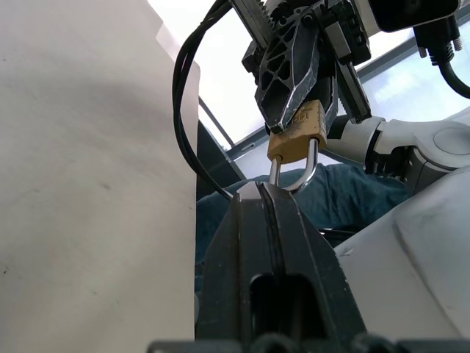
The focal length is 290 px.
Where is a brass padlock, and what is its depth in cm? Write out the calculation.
Location: (289, 145)
Edge pixels: (268, 149), (323, 120)
Apparent size = √((323 - 268)² + (149 - 120)²) = 62 px
Physical size ≈ 2.5 cm
Distance = focal length × physical size / apparent size = 290 × 2.5 / 62 = 11.7 cm
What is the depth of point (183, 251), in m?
0.28
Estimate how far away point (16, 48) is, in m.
0.22
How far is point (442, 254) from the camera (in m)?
0.21
